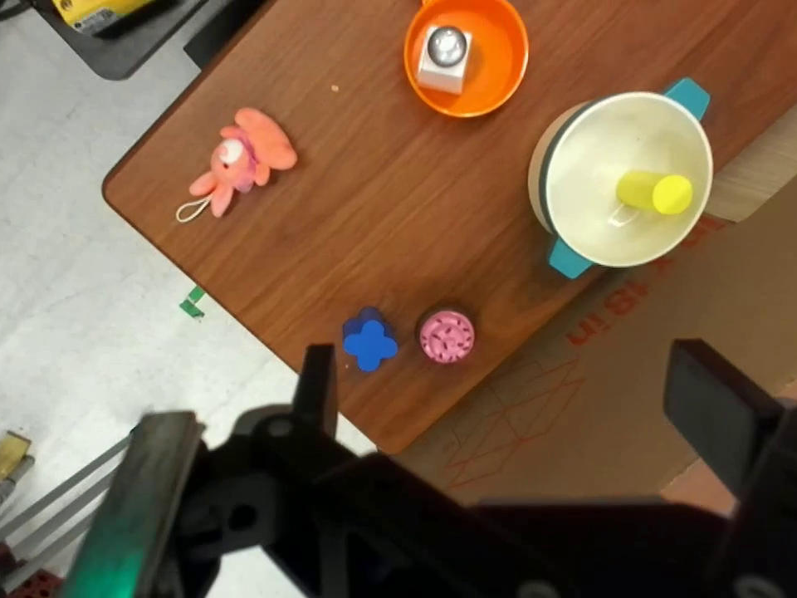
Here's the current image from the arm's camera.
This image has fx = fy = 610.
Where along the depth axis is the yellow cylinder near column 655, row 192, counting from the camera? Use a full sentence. The yellow cylinder near column 655, row 192 sits 44.0 centimeters from the camera.
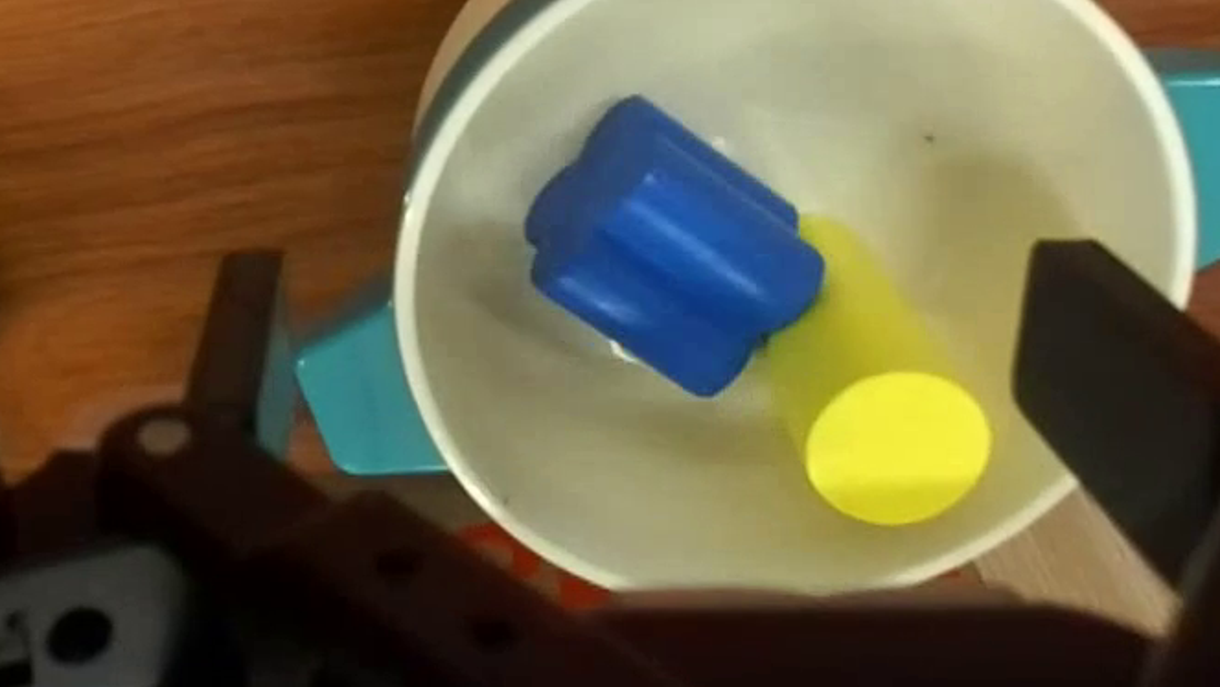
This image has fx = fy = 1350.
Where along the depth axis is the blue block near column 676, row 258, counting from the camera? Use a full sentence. The blue block near column 676, row 258 sits 23.3 centimeters from the camera.
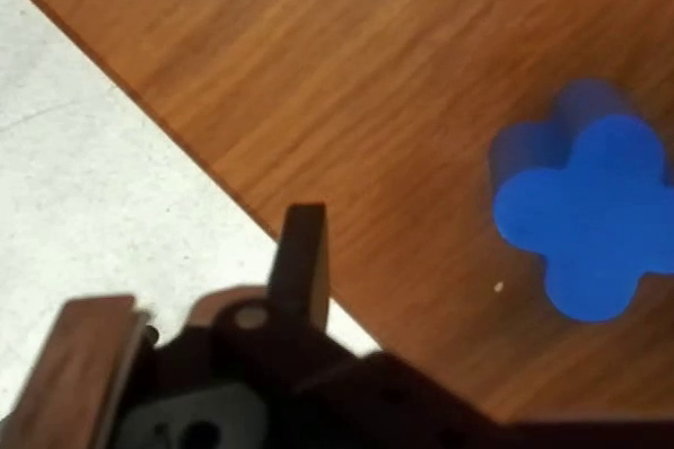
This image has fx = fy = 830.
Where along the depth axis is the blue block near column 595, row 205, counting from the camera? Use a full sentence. The blue block near column 595, row 205 sits 15.9 centimeters from the camera.
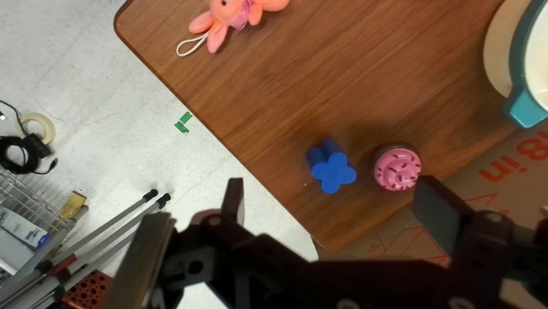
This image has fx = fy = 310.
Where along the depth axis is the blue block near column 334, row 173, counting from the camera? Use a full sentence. The blue block near column 334, row 173 sits 29.5 centimeters from the camera.
